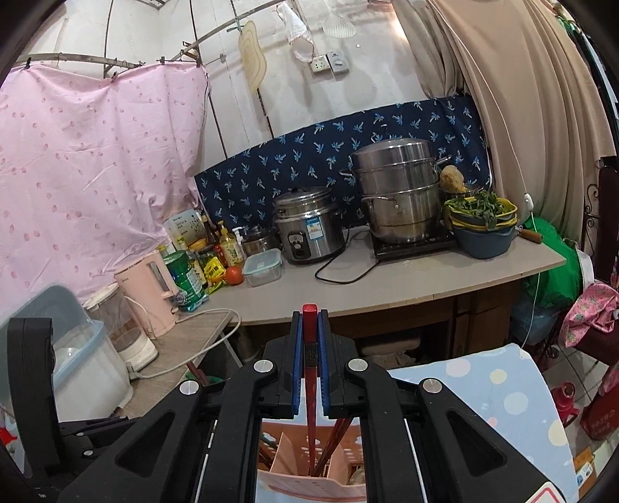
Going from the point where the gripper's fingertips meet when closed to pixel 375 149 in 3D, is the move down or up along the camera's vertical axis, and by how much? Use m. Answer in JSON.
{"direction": "up", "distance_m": 0.369}

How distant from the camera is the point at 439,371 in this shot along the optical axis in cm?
36.0

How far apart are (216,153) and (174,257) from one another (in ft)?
2.329

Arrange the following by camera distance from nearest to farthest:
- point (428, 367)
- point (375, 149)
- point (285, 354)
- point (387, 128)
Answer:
point (285, 354)
point (428, 367)
point (375, 149)
point (387, 128)

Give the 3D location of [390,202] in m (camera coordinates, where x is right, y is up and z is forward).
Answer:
(0.238, 0.173, 0.677)

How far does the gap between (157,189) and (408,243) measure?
41.83 inches

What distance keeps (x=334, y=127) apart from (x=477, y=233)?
2.395ft

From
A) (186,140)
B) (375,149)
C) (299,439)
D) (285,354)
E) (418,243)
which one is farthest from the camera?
(186,140)

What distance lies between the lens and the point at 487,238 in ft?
1.766

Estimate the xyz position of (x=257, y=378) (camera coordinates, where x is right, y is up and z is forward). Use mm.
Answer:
(-17, -38, 69)

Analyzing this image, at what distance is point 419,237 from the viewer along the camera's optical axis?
0.720 meters

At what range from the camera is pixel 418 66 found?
796 mm

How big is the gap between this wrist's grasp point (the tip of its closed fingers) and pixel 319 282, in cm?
63.4

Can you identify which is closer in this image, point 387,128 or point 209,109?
point 387,128

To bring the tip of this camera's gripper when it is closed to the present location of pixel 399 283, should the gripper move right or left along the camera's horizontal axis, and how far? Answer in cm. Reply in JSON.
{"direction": "right", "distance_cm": 24.0}

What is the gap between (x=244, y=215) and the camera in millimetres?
1217

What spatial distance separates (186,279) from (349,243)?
665 millimetres

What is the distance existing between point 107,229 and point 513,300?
4.792 ft

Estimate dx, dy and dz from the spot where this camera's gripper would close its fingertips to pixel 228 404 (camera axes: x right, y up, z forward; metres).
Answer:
(-0.025, -0.005, -0.073)

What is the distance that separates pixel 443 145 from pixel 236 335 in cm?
114.1

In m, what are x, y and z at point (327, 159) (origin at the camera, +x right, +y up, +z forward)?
(0.070, 0.446, 0.996)

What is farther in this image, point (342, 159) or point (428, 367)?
point (342, 159)

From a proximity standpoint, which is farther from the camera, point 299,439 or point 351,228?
point 351,228

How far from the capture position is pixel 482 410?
0.247 meters

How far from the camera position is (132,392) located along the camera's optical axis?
1.290ft

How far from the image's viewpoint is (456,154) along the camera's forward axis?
822 millimetres

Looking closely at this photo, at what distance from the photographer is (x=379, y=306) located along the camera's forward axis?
0.570m
